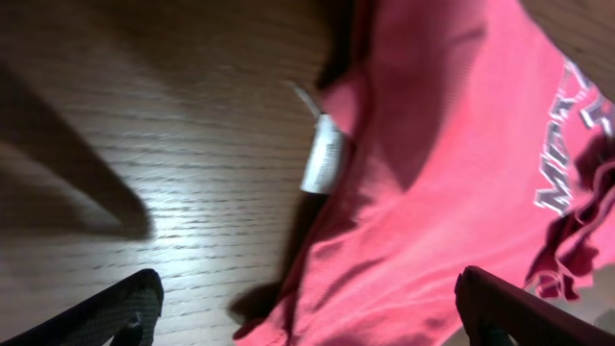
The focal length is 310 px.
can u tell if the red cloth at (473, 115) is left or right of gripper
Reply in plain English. In this image, the red cloth sits on the gripper's right.
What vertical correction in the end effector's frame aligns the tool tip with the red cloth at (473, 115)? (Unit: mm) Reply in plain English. The TCP, moving up or down in the tool frame to center on the red cloth at (473, 115), needs to go 41 millimeters up.
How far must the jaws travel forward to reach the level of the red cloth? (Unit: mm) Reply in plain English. For the fingertips to be even with the red cloth, the arm must advance 40 millimeters.
